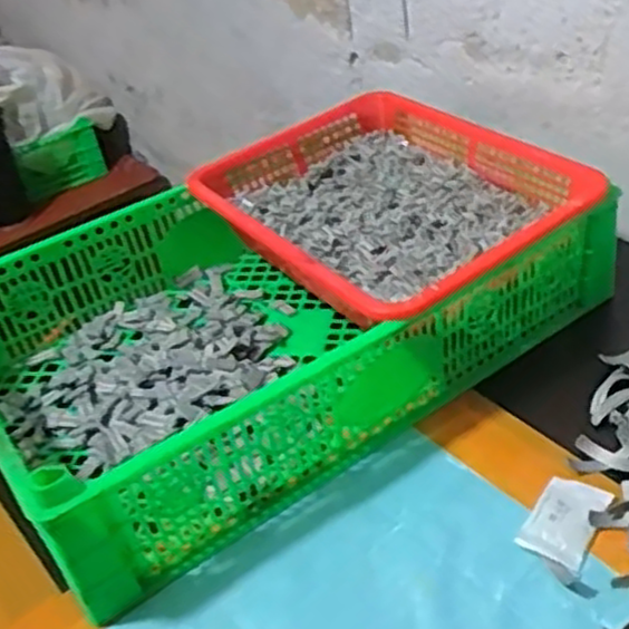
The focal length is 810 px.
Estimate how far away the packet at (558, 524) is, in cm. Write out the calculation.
Edge pixels: (601, 489), (561, 582)
Physical span ≈ 6.3 cm
Apparent span = √((601 − 561)² + (582 − 489)²) = 101 px
Distance from the camera = focal length × physical span / apparent span = 810 × 6.3 / 101 = 50.5 cm
